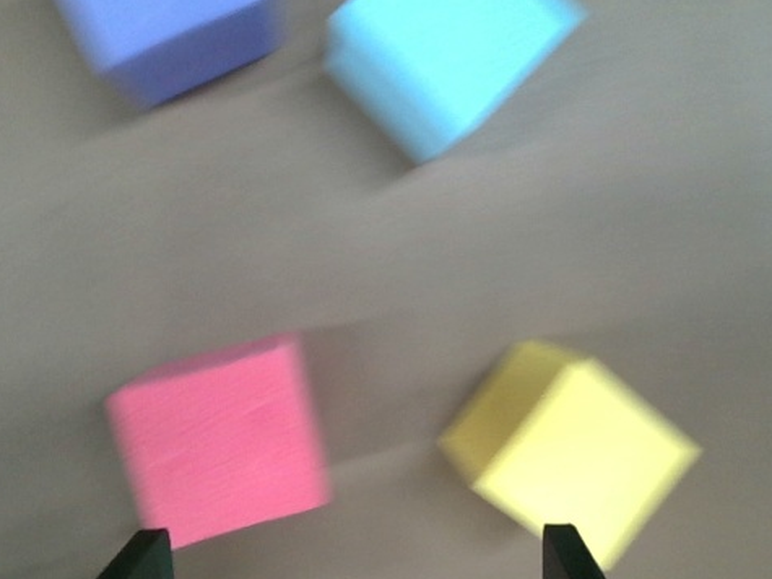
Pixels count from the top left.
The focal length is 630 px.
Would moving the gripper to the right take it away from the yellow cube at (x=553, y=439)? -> no
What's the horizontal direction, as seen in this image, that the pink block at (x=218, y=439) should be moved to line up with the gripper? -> right
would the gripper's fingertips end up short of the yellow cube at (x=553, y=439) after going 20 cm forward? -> no
